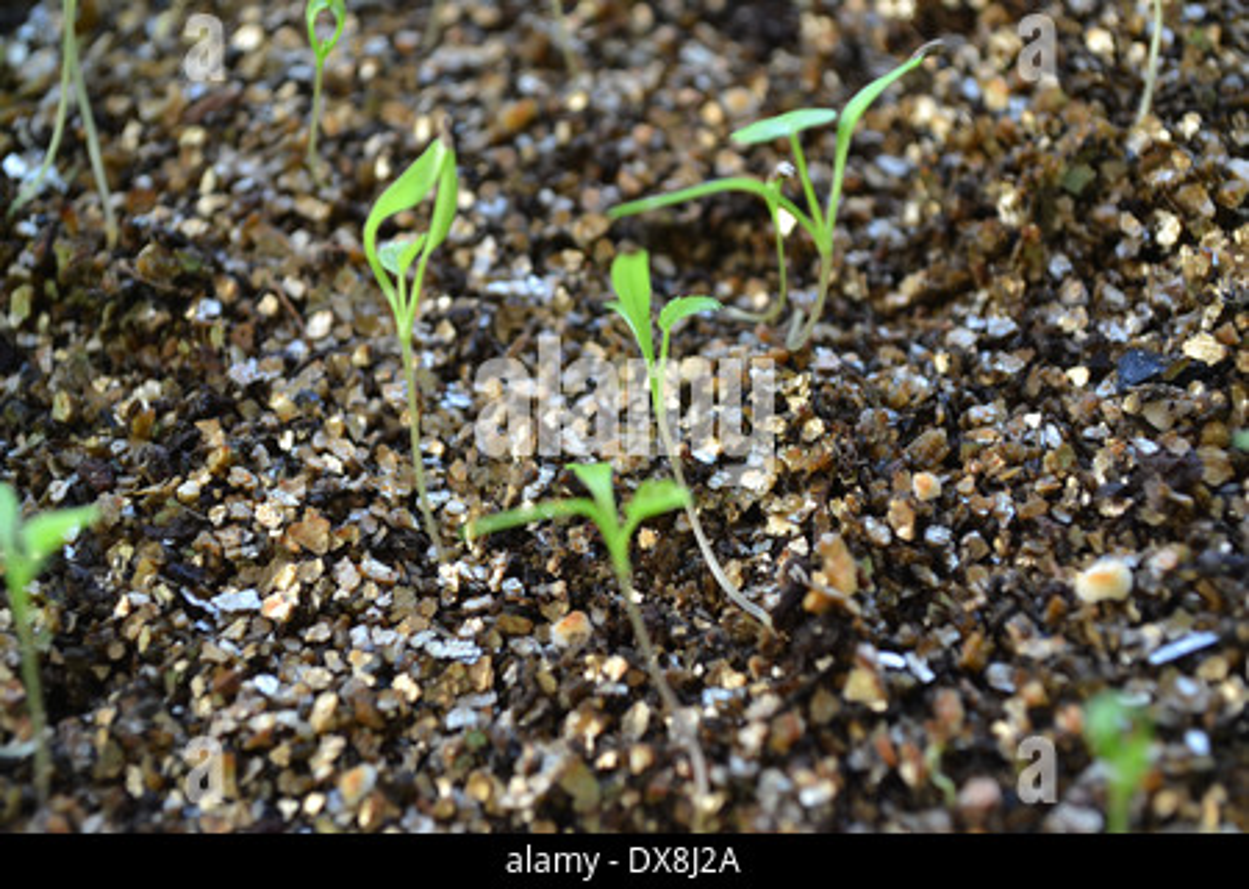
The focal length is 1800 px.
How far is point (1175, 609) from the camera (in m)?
0.159
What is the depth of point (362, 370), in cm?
19.2
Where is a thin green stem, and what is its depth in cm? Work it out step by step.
Position in the image: (670, 701)
Edges: (617, 565), (703, 829)
Size in pixels = √((703 - 617)² + (829 - 565)²) = 278 px
Real size ≈ 2.4 cm
Depth = focal length × real size / size in pixels = 1800 × 2.4 / 278 = 15.5 cm
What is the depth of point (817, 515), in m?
0.174
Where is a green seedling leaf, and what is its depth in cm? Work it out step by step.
Position in the image: (401, 204)
Edges: (373, 273), (437, 140)
Size in pixels = √((437 - 373)² + (273 - 140)²) = 148 px
Real size ≈ 1.3 cm
Depth = focal length × real size / size in pixels = 1800 × 1.3 / 148 = 15.8 cm
